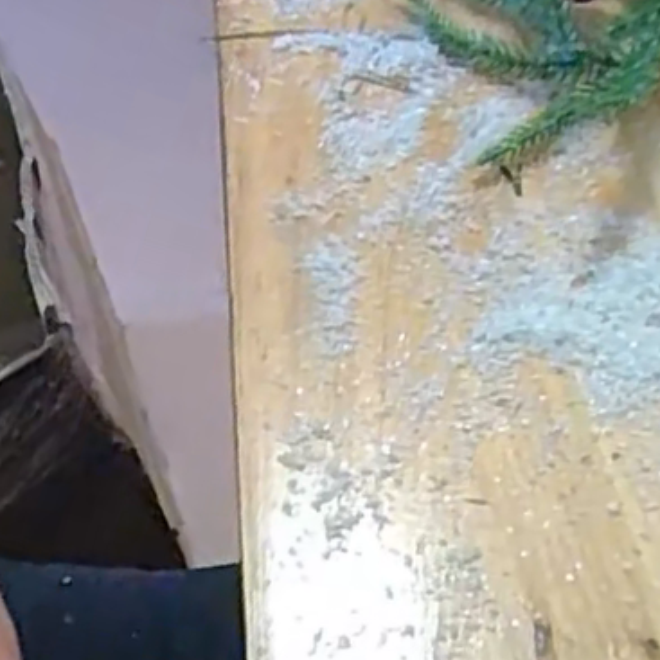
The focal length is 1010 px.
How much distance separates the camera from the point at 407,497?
227 mm

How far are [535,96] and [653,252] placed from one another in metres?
0.070

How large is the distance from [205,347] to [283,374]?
1184mm

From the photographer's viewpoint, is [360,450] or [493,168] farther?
[493,168]

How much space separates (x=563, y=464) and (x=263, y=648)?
0.252ft

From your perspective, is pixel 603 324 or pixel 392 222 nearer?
pixel 603 324

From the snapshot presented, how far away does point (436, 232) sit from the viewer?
270 mm

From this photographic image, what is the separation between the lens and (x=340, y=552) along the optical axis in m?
0.220

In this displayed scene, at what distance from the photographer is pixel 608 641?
0.663 feet

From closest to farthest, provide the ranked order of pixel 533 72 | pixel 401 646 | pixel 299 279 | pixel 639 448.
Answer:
pixel 401 646, pixel 639 448, pixel 299 279, pixel 533 72

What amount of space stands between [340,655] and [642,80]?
0.610 ft

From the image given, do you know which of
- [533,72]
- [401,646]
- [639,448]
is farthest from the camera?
[533,72]

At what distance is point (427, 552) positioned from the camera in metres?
0.218

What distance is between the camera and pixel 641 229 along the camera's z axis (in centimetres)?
26.6

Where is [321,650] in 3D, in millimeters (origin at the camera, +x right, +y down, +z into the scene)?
(-2, 65, 207)

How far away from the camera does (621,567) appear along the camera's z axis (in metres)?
0.211

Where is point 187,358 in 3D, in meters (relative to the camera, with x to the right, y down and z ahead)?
(-0.199, 0.040, 1.438)

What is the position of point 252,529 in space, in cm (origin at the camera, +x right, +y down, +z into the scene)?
(-1.7, 4.3, 22.3)

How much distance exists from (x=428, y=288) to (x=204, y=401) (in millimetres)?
1226

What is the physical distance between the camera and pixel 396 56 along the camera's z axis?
0.317 metres

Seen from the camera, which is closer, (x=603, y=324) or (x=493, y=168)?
(x=603, y=324)

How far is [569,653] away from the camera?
7.93 inches

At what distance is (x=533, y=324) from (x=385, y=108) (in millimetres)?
92
